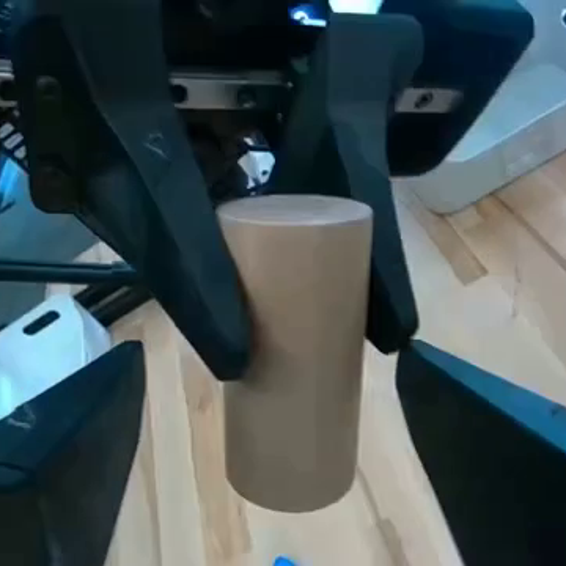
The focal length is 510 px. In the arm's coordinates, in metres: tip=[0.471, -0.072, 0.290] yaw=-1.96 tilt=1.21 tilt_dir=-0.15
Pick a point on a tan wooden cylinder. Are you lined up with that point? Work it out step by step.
Tan wooden cylinder: at (297, 235)
Where the gripper would land if lowered vertically: (282, 367)
Gap right in the picture ≈ 0.017 m
Gap up in the picture ≈ 0.005 m
Picture right, in the arm's axes = (cos(yaw), sin(yaw)) = (cos(-1.96), sin(-1.96)) = (-0.379, -0.925)
Picture up, in the arm's axes = (-sin(yaw), cos(yaw)) = (0.925, -0.379)
Move = gap right · picture right + gap up · picture up = 0.017 · (-0.379, -0.925) + 0.005 · (0.925, -0.379) = (-0.002, -0.018) m
Goal = tip + move = (0.471, -0.072) + (-0.002, -0.018) = (0.469, -0.090) m
Distance to move = √((-0.002)² + (-0.018)²) = 0.018 m
Lined up (within 0.02 m)? 0.018 < 0.02, so yes
